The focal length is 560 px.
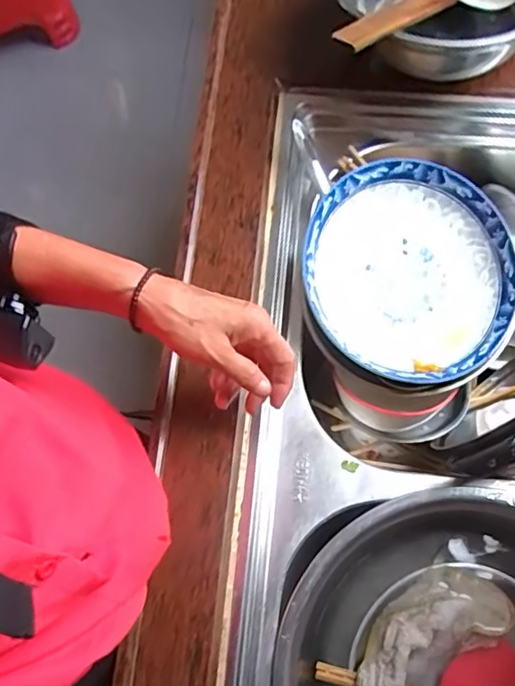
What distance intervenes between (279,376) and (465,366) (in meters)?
0.197

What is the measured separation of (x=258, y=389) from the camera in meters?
0.430

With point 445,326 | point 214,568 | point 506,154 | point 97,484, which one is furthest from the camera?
point 506,154

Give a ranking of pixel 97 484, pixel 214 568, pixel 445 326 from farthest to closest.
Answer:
pixel 445 326
pixel 214 568
pixel 97 484

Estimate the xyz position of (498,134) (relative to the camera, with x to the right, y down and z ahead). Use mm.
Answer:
(262, -210, 622)

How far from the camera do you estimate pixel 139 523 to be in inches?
15.79

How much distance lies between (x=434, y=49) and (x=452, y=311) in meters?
0.220

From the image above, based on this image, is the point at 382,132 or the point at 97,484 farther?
the point at 382,132

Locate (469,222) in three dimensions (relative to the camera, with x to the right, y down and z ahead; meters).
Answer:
(0.217, -0.112, 0.570)

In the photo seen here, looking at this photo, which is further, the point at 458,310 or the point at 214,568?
the point at 458,310

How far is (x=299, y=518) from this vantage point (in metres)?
0.471

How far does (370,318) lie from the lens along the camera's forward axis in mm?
553

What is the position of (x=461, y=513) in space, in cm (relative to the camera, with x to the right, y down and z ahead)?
(18.8, 15.6, 46.5)

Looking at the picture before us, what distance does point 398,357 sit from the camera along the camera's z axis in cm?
53.5

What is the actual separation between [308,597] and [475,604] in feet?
0.552

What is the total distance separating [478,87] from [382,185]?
16.1 cm

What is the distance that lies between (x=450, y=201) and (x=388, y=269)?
0.090 meters

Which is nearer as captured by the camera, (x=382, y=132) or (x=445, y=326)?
(x=445, y=326)

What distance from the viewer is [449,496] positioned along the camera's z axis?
45.9cm

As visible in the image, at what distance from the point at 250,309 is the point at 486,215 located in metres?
0.287

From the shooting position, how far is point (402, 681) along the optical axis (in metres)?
0.437

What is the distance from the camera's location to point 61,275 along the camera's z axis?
0.399 m

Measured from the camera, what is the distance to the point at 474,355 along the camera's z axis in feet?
1.713
